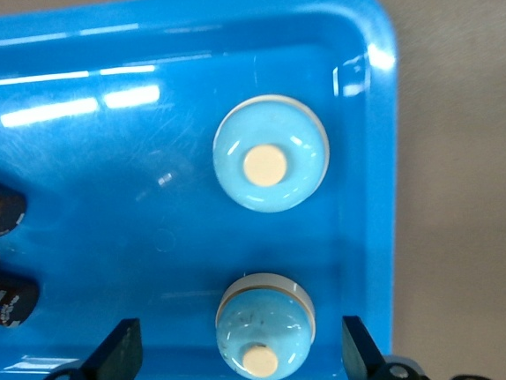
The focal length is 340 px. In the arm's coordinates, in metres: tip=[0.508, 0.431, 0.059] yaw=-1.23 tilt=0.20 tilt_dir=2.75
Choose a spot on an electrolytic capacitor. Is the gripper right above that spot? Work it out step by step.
Electrolytic capacitor: at (2, 205)
Going straight down, the gripper lands at: (258, 266)
Error right in the picture: about -0.153 m
Error up in the picture: about 0.044 m
Picture right, in the arm's axes = (cos(yaw), sin(yaw)) = (cos(-1.23), sin(-1.23)) = (0.334, -0.942)
Picture up, in the arm's axes = (-sin(yaw), cos(yaw)) = (0.942, 0.334)
Move = error right * picture right + error up * picture up = -0.153 * (0.334, -0.942) + 0.044 * (0.942, 0.334) = (-0.010, 0.159) m
Target = tip + move = (0.508, 0.431) + (-0.010, 0.159) = (0.498, 0.590) m
Length of the move = sqrt((-0.010)^2 + 0.159^2) = 0.159 m
Lined up (within 0.02 m)? 0.159 >= 0.02, so no
